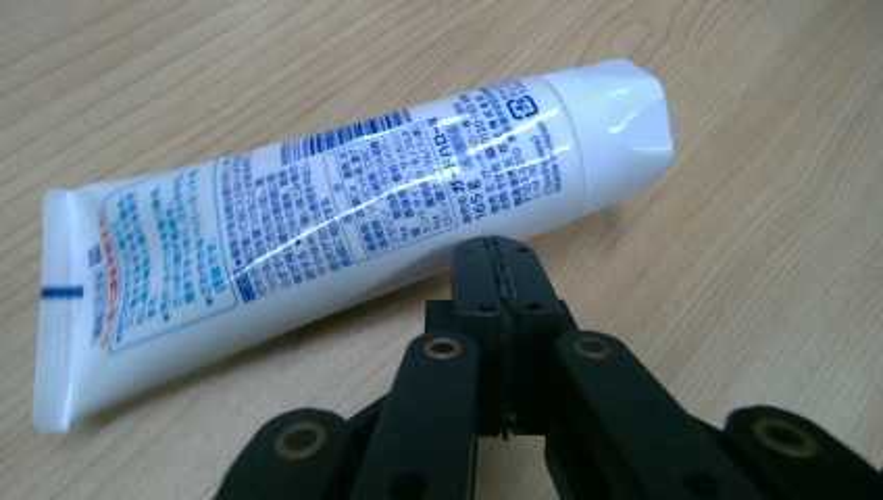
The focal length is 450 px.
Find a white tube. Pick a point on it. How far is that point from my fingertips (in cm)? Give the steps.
Where the fingertips would meet: pixel (482, 258), depth ≈ 11.2 cm
White tube: pixel (207, 255), depth ≈ 10.0 cm
Ahead = object depth - fingertip depth = 10.0 - 11.2 = -1.2 cm
Right of the fingertips ≈ -6.2 cm
Down from the fingertips ≈ -0.1 cm
Distance = sqrt(ahead^2 + right^2 + down^2) = sqrt((-1.2)^2 + (-6.2)^2 + (-0.1)^2) = 6.3 cm
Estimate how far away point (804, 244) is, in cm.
13.9
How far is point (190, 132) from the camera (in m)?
0.137
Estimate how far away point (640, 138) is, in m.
0.117
